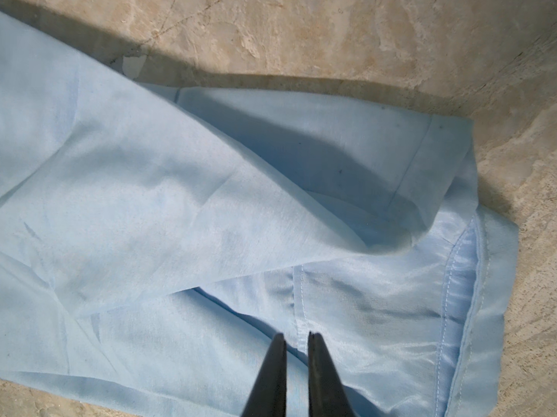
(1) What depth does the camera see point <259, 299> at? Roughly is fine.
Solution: 187 millimeters
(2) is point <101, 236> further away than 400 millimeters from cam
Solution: no
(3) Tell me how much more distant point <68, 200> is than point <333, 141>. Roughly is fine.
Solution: 34 millimeters
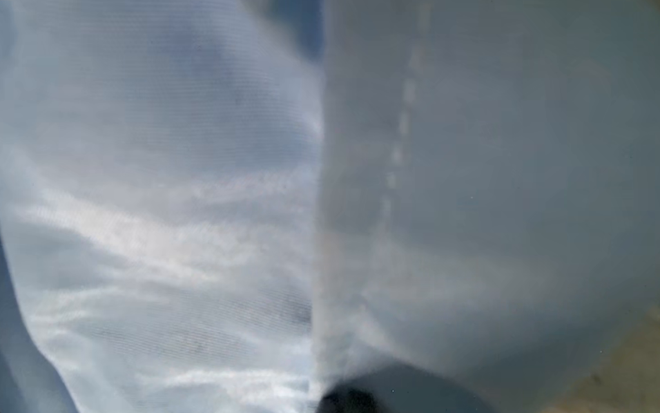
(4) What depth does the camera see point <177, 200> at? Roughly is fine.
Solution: 78 millimeters
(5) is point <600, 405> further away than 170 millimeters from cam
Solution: no
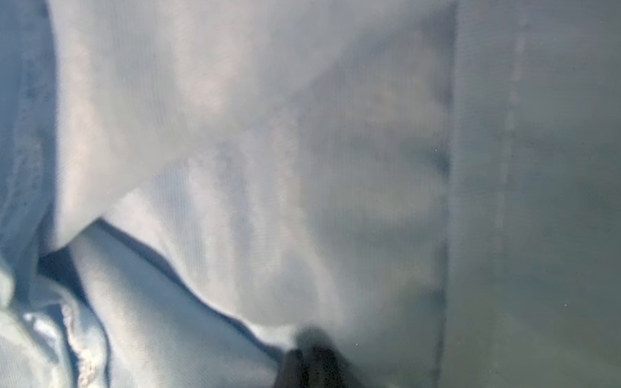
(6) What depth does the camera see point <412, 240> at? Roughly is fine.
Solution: 70 millimeters
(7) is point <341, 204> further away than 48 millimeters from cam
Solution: yes
